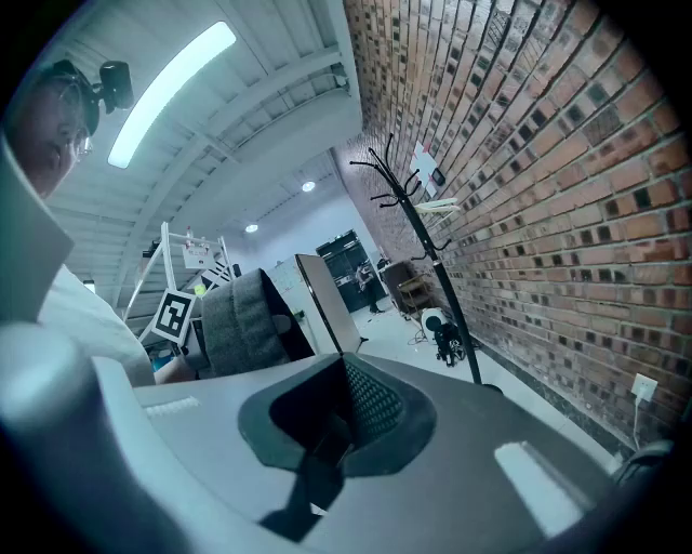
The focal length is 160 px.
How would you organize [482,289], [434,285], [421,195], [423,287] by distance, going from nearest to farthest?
[482,289] → [421,195] → [434,285] → [423,287]

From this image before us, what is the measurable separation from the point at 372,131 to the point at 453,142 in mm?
1052

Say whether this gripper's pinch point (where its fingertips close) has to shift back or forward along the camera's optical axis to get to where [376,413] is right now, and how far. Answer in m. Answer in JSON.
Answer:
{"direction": "back", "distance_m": 0.038}

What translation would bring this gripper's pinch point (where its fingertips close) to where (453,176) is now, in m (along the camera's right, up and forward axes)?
(0.570, 0.571, 0.595)

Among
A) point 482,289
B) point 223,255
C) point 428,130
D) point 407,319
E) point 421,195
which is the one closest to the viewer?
point 428,130

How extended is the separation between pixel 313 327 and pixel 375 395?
2.24 meters

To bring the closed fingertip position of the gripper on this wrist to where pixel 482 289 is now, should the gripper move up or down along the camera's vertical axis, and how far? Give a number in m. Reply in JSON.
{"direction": "down", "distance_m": 0.046}

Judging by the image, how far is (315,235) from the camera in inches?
215.39

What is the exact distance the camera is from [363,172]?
2.40 metres

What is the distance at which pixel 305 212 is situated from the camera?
18.240 ft

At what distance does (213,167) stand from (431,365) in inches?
123.84

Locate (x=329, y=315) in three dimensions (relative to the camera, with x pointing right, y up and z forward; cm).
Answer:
(-26.2, -59.1, 230.8)

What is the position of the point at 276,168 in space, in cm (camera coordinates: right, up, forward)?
(-73.6, 110.0, 144.0)

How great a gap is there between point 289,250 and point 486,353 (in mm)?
5749

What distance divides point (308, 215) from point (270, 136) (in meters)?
4.44

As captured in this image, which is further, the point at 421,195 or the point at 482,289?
the point at 421,195

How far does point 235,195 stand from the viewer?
1467mm

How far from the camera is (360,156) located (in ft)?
6.81

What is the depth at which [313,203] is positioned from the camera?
5.55 metres

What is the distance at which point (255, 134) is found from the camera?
123.0 centimetres

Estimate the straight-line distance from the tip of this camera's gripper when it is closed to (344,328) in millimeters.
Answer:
2591

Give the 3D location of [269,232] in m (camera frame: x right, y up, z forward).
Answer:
(-2.919, 1.595, 5.704)

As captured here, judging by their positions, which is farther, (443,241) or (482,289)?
(443,241)

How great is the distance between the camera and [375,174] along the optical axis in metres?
1.92

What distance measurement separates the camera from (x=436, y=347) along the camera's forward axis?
163.8 cm

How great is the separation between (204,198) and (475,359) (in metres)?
2.56
